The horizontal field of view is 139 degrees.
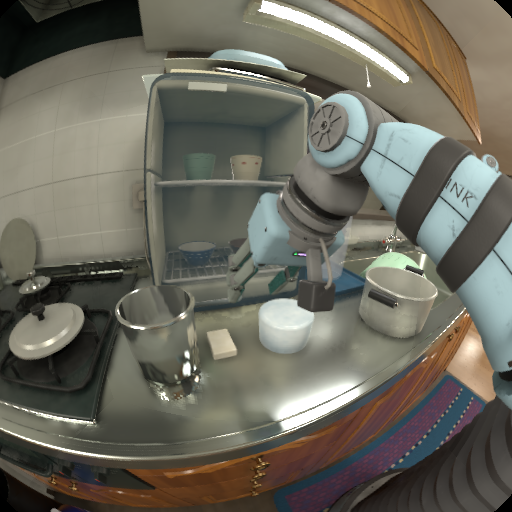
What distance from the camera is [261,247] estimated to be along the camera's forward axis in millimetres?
183

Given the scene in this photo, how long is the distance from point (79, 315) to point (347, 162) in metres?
0.457

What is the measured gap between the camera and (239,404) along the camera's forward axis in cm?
23.3

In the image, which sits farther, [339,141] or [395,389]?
[395,389]

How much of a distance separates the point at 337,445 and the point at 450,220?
67.1cm

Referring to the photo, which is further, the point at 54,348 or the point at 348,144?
the point at 54,348

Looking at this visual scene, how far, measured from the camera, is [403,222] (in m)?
0.085

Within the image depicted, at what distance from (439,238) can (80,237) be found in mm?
867

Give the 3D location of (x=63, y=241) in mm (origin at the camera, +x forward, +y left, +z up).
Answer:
(542, 704, 53)

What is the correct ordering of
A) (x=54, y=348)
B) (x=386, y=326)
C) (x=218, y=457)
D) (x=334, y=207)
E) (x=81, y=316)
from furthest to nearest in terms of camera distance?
(x=386, y=326), (x=81, y=316), (x=54, y=348), (x=218, y=457), (x=334, y=207)

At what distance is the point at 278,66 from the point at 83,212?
747 mm

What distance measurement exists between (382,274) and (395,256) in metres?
0.167

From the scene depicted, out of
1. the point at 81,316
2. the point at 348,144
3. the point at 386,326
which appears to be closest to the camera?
the point at 348,144

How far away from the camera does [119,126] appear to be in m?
0.507

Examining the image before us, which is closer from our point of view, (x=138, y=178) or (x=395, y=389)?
(x=395, y=389)

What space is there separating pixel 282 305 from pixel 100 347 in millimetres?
342

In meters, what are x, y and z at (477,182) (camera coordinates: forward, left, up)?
(0.046, -0.088, 0.029)

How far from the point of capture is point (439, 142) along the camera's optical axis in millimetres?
59

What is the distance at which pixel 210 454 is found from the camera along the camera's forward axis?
0.157 metres

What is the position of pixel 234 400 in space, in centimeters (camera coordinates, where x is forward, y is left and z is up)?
(23.9, 2.9, -19.6)

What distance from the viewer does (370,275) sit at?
18.14 inches

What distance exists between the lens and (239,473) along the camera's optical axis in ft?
0.853

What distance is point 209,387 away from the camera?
25.7 cm
